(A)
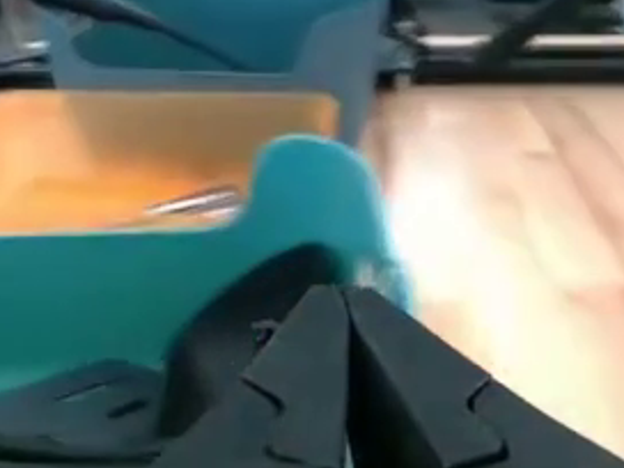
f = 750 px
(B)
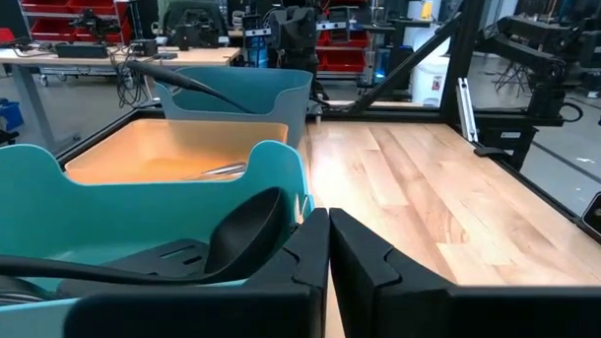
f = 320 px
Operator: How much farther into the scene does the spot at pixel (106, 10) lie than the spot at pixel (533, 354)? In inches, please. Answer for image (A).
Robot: Looks like 7.8 inches.
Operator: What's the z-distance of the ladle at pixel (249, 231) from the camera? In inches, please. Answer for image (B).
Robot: Around 10.8 inches.
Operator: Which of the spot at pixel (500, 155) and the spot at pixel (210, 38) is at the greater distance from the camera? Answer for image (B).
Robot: The spot at pixel (210, 38) lies farther out.
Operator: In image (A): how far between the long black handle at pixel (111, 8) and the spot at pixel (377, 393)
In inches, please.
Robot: Roughly 22.3 inches in a straight line.
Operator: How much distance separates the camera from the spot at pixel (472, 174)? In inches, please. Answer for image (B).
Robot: Close to 21.0 inches.
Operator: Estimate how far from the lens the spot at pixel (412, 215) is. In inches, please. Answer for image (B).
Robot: That's 16.7 inches.
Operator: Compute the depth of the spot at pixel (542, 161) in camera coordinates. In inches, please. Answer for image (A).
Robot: I'd say 23.3 inches.
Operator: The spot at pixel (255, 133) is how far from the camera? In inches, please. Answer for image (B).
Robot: Its depth is about 19.6 inches.
